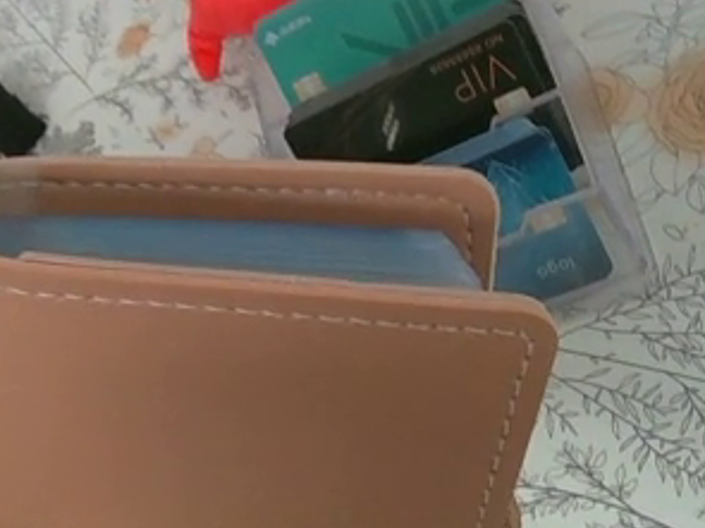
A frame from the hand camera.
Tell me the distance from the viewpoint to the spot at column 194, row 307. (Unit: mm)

98 mm or so.

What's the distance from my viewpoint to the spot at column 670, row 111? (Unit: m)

I'd say 0.327 m.

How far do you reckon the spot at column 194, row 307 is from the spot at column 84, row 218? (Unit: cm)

~2.4 cm

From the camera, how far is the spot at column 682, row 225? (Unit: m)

0.312 m from the camera.

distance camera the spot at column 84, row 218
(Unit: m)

Somewhere near 0.113 m.

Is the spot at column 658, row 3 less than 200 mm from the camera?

no

